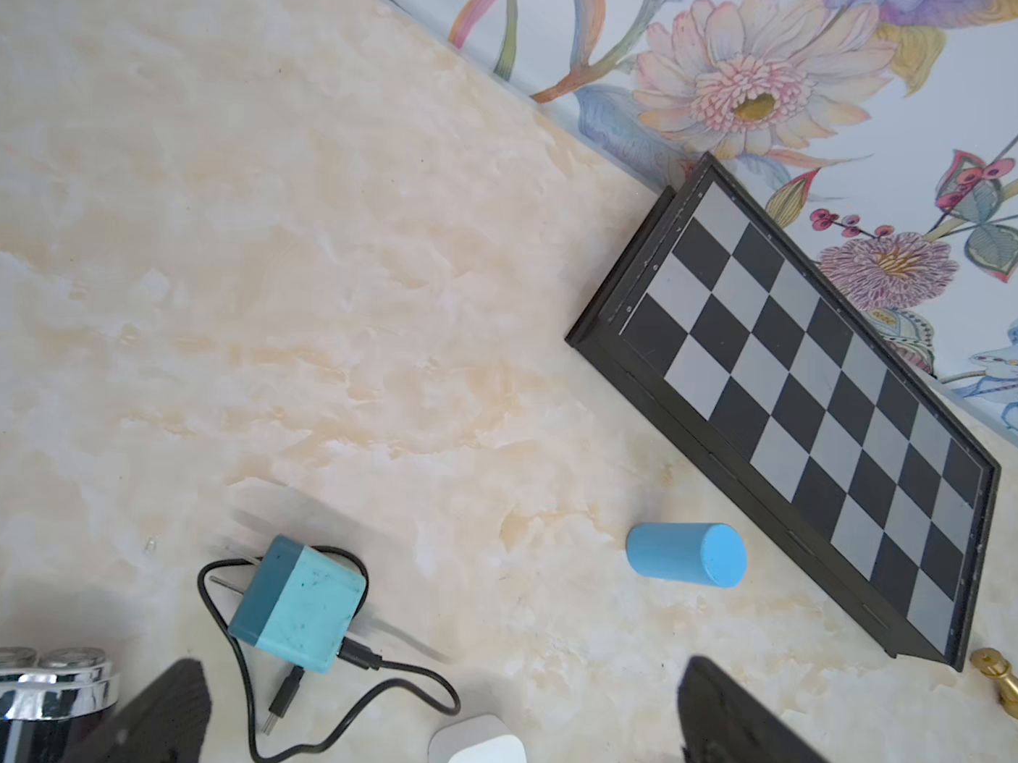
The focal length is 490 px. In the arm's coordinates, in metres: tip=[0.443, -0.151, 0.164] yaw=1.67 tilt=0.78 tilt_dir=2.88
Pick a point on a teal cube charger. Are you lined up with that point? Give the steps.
Teal cube charger: pixel (299, 612)
Where the gripper would land if it went straight down: (350, 609)
Gap right in the picture: about -0.020 m
Gap up in the picture: about 0.000 m
Picture right, in the arm's axes = (cos(yaw), sin(yaw)) = (cos(1.67), sin(1.67)) = (-0.099, 0.995)
Picture up, in the arm's axes = (-sin(yaw), cos(yaw)) = (-0.995, -0.099)
Move = gap right * picture right + gap up * picture up = -0.020 * (-0.099, 0.995) + 0.000 * (-0.995, -0.099) = (0.002, -0.020) m
New position = tip + move = (0.443, -0.151) + (0.002, -0.020) = (0.445, -0.171) m
Length of the move = sqrt(0.002^2 + (-0.020)^2) = 0.02010 m
Lined up (within 0.02 m)? 0.02010 >= 0.02, so no
